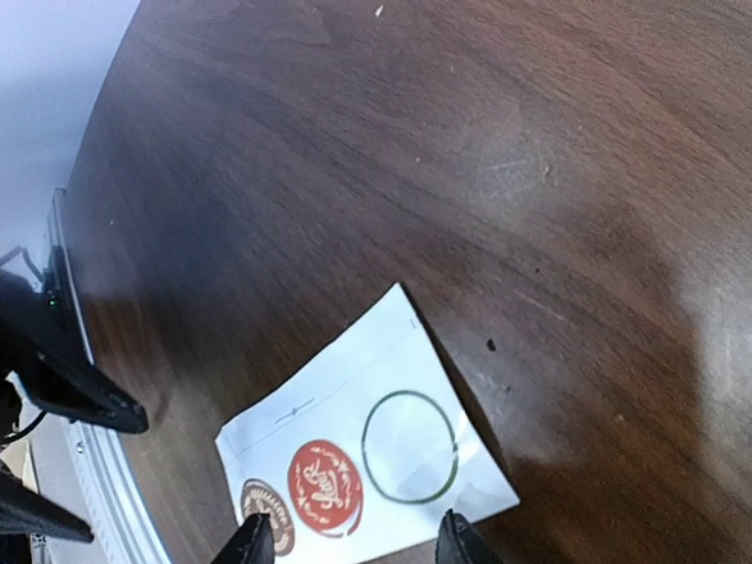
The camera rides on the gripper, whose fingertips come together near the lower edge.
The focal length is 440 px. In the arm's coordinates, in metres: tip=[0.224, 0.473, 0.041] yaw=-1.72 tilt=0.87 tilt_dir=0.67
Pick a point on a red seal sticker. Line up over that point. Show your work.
Red seal sticker: at (323, 477)
Spot straight below the gripper: (417, 508)
Gap right in the picture ≈ -0.036 m
Gap up in the picture ≈ 0.005 m
Picture right, in the arm's axes = (cos(yaw), sin(yaw)) = (cos(-1.72), sin(-1.72)) = (-0.149, -0.989)
Picture up, in the arm's axes = (-sin(yaw), cos(yaw)) = (0.989, -0.149)
Move = gap right * picture right + gap up * picture up = -0.036 * (-0.149, -0.989) + 0.005 * (0.989, -0.149) = (0.010, 0.035) m
Goal = tip + move = (0.224, 0.473) + (0.010, 0.035) = (0.234, 0.508) m
Distance to move = sqrt(0.010^2 + 0.035^2) = 0.036 m
Lined up to begin with (within 0.02 m)? 0.036 >= 0.02, so no
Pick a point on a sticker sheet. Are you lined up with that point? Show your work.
Sticker sheet: at (358, 454)
Spot straight below the gripper: (417, 508)
Gap right in the picture ≈ -0.021 m
Gap up in the picture ≈ 0.014 m
Picture right, in the arm's axes = (cos(yaw), sin(yaw)) = (cos(-1.72), sin(-1.72)) = (-0.149, -0.989)
Picture up, in the arm's axes = (-sin(yaw), cos(yaw)) = (0.989, -0.149)
Move = gap right * picture right + gap up * picture up = -0.021 * (-0.149, -0.989) + 0.014 * (0.989, -0.149) = (0.017, 0.019) m
Goal = tip + move = (0.224, 0.473) + (0.017, 0.019) = (0.241, 0.492) m
Distance to move = sqrt(0.017^2 + 0.019^2) = 0.025 m
Lined up (within 0.02 m)? 0.025 >= 0.02, so no
